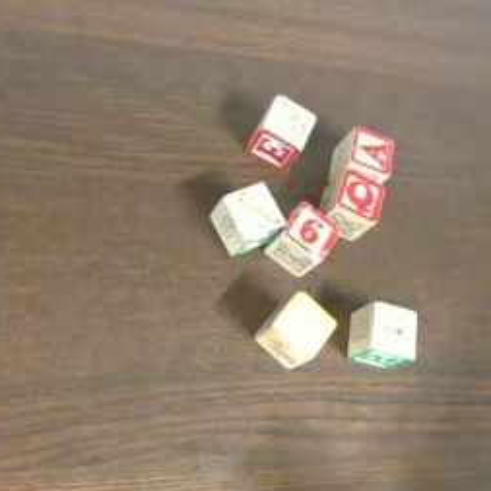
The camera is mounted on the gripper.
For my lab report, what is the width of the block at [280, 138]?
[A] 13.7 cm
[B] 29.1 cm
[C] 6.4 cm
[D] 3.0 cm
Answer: [D]
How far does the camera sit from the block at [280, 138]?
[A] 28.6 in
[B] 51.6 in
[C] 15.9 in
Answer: [C]
